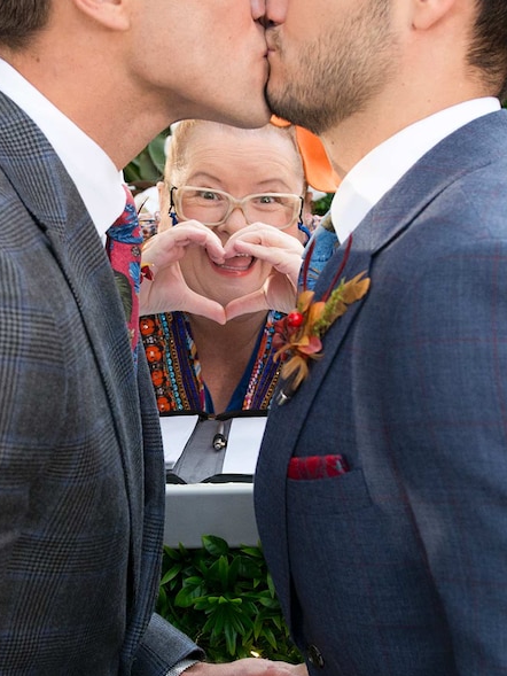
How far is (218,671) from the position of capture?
202cm

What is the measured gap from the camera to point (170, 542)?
7.26 ft

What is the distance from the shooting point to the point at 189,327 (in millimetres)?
3508

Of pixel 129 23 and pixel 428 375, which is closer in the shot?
pixel 428 375

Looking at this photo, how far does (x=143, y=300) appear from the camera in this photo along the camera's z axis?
3.42m

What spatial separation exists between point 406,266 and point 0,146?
2.00ft

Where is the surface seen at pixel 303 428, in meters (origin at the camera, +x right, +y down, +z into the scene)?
(0.06, 0.12, 1.46)

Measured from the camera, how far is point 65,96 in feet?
5.89

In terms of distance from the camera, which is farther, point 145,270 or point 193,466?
point 145,270

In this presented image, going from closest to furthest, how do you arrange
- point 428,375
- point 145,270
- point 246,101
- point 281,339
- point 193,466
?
1. point 428,375
2. point 281,339
3. point 246,101
4. point 193,466
5. point 145,270

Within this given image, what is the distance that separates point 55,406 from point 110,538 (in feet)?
0.87

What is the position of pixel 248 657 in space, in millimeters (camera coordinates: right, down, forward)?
(-10, 602, 2142)

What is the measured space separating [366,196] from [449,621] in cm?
66

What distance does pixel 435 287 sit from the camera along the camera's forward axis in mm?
1265

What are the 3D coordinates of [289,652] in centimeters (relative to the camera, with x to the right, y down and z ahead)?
(7, 60, 217)

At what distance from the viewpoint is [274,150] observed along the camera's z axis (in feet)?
11.5

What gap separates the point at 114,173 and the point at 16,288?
503 mm

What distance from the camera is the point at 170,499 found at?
7.22 feet

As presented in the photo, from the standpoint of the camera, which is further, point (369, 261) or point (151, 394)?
point (151, 394)

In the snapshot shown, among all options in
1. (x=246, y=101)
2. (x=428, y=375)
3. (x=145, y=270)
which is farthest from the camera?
(x=145, y=270)

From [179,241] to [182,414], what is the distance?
517mm

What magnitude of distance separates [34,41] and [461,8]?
2.15ft

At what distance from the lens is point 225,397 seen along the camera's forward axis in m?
3.53
